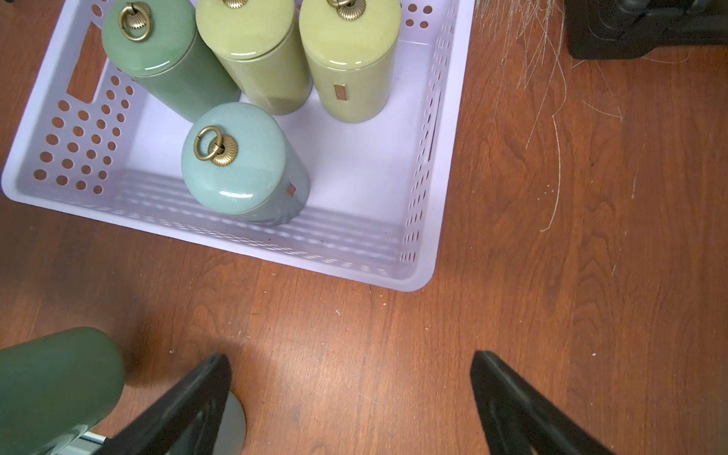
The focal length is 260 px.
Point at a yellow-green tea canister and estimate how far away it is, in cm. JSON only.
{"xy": [350, 30], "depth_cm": 18.6}
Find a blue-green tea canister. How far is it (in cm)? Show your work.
Position in the image: (243, 171)
Edges: (196, 198), (288, 141)
Apparent size = sqrt((288 - 196)**2 + (198 - 141)**2) = 108 px
Physical size ~ 7.5 cm
Distance = focal length * physical size / apparent size = 260 * 7.5 / 108 = 18.1 cm
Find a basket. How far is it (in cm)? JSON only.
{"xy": [92, 163], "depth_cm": 24.8}
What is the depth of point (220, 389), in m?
0.09
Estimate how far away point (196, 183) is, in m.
0.18
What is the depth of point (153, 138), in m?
0.28
